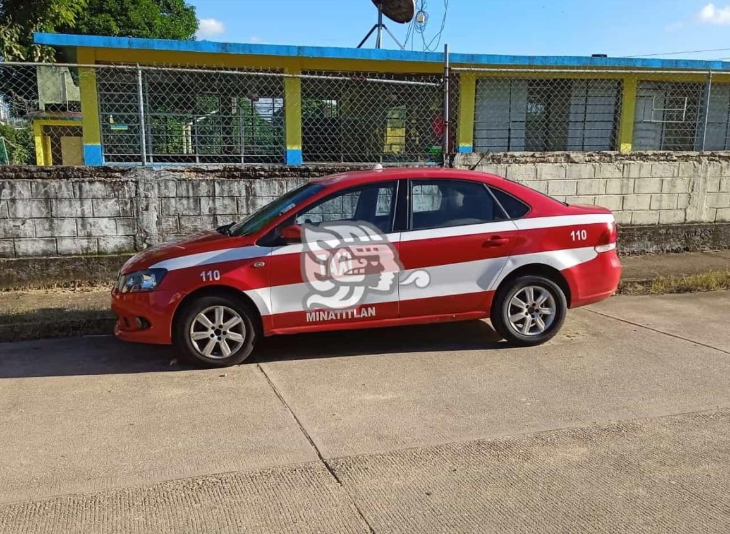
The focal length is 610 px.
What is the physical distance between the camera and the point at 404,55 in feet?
39.1

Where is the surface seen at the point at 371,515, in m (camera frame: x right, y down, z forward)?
(0.03, 1.19, 2.93)

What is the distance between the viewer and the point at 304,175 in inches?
326

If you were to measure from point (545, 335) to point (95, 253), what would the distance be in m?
5.55

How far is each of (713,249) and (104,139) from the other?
10001 millimetres

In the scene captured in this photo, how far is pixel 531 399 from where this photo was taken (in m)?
4.36

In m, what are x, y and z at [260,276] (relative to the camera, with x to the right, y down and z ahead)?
(-0.86, 0.08, 5.03)

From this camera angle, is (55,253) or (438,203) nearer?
(438,203)

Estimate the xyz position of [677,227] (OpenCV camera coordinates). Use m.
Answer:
(5.00, -0.64, 9.81)

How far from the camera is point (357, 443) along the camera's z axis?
12.1ft

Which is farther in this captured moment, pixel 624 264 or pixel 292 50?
pixel 292 50

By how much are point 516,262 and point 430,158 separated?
14.7 feet

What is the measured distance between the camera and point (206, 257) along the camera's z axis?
4977mm

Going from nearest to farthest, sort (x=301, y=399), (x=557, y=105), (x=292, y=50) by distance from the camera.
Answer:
(x=301, y=399) → (x=292, y=50) → (x=557, y=105)

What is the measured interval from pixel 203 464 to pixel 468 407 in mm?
1789

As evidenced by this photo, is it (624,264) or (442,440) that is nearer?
(442,440)

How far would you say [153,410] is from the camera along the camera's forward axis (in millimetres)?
4219

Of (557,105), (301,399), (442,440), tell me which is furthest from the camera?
(557,105)

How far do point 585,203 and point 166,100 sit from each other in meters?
7.55

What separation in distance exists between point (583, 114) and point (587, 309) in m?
8.29

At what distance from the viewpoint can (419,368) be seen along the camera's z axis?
5.03 m

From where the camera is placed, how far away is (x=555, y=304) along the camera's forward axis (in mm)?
5555

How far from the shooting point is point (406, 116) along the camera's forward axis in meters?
12.0
